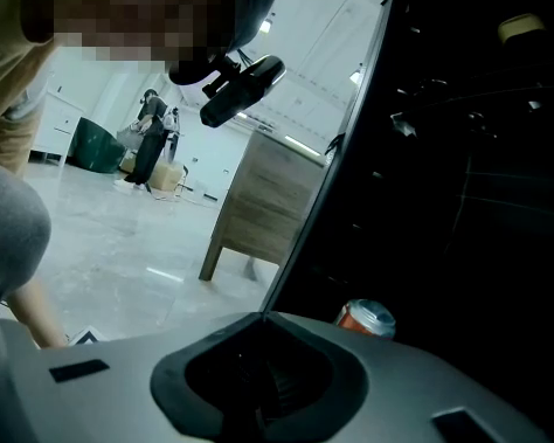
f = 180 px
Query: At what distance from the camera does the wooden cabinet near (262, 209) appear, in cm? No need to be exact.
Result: It's roughly 87 centimeters from the lens.
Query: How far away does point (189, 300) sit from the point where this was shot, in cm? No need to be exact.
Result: Roughly 67 centimeters.
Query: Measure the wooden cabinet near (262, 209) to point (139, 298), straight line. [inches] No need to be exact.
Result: About 26 inches.
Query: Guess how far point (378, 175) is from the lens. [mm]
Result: Somewhere near 199 millimeters.
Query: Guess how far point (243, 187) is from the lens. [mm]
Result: That's 824 millimeters.
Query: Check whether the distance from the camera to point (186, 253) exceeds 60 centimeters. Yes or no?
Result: Yes.
